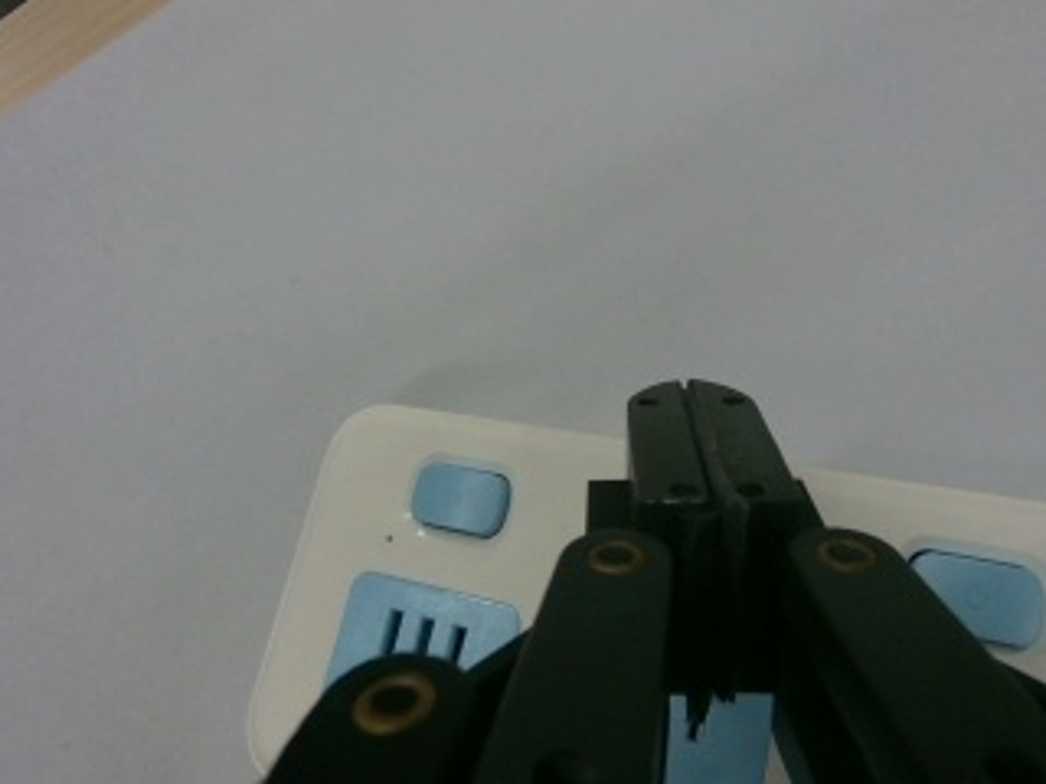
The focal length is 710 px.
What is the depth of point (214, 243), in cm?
20.6
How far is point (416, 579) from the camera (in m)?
0.126
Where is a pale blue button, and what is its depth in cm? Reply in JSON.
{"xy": [462, 498], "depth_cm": 12.7}
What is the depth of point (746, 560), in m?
0.076
